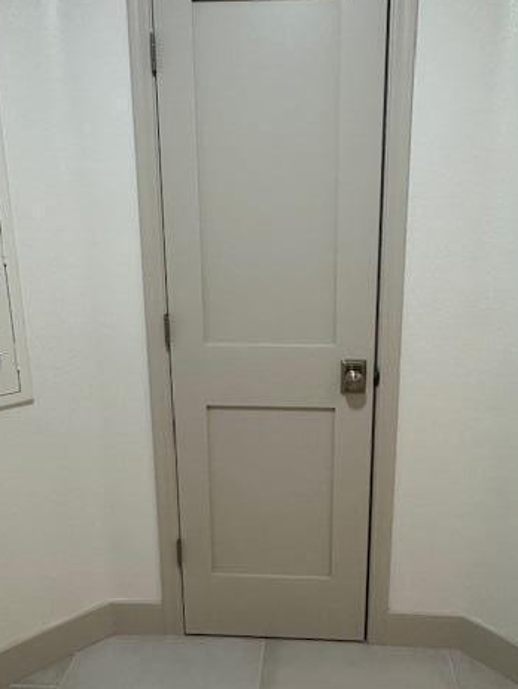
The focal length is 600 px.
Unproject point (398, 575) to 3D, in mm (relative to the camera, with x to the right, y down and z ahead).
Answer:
(460, 763, 1941)

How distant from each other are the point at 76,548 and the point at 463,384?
135 centimetres

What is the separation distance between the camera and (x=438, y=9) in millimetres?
1571

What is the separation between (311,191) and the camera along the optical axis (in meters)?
1.72

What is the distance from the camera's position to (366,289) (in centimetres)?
175

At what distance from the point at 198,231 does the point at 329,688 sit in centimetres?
145

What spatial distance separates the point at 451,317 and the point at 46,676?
5.53ft

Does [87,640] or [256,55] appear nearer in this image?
[256,55]

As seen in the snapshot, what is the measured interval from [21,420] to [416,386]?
1.18 meters

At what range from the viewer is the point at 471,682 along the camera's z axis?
1.81 m

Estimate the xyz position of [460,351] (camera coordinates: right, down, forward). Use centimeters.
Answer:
(60, 2, 176)

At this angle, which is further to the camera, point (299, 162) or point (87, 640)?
point (87, 640)

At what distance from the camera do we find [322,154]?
1.69 metres

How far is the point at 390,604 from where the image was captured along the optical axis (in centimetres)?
197

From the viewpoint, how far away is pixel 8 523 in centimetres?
184

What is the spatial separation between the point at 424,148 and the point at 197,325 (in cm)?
83

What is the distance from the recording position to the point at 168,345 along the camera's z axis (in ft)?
6.13

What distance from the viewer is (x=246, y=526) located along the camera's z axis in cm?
198

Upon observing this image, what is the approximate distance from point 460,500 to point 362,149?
43.6 inches

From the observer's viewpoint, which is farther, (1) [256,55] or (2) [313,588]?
(2) [313,588]

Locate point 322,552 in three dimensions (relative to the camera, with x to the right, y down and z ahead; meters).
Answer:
(0.21, 0.69, 1.97)
